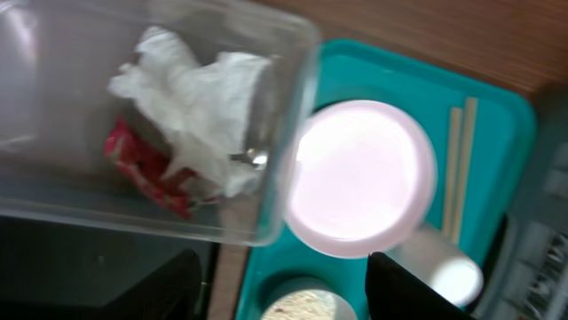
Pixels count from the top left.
On the screen, to get to the white napkin at 192,98, which vertical direction does the red-and-silver crinkled snack wrapper need to take? up
Left or right in the image: which way should the white napkin at 192,98 be moved to line up with the gripper? right
Camera stays still; the red-and-silver crinkled snack wrapper moves. Right or left to be horizontally centred? right
